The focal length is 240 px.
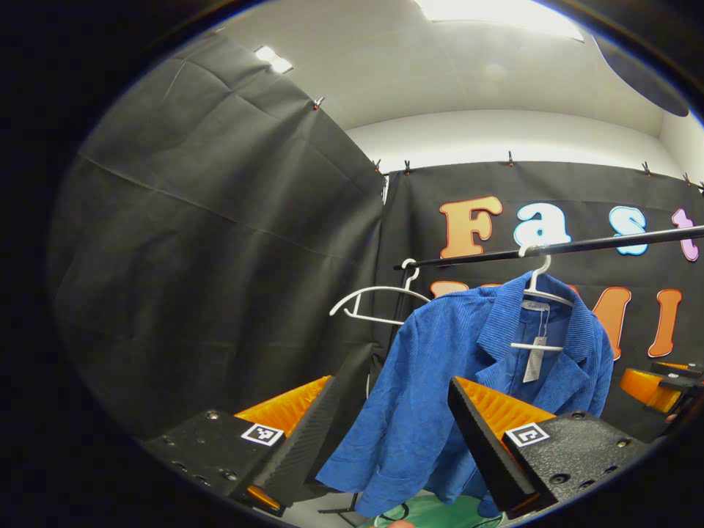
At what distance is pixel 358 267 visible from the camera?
39.63 inches

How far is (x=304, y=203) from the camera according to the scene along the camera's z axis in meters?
0.775

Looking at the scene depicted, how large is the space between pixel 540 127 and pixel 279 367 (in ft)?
8.008

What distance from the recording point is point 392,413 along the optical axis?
11.88 inches

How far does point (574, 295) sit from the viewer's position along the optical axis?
22.4 cm

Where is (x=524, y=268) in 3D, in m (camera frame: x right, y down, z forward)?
(0.604, 0.017, 0.665)

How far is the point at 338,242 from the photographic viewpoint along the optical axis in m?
0.928

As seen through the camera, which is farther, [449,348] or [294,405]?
[449,348]

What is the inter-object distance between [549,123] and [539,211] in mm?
1471

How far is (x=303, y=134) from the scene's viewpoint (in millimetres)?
723

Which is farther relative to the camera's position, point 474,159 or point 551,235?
point 474,159

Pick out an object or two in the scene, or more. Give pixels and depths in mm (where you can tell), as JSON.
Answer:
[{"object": "white ceiling", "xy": [443, 66]}, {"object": "blue corduroy jacket", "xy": [435, 380], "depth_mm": 289}, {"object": "dark rail", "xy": [589, 246], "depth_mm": 205}, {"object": "white plastic hanger", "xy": [537, 292]}]

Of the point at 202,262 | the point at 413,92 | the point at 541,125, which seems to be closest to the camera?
the point at 202,262

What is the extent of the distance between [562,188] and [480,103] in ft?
5.245

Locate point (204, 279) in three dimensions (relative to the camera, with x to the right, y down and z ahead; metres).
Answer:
(-0.376, 0.039, 0.505)

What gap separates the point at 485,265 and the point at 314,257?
0.625 metres

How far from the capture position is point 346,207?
964mm

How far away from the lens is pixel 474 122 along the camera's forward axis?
1.515 m
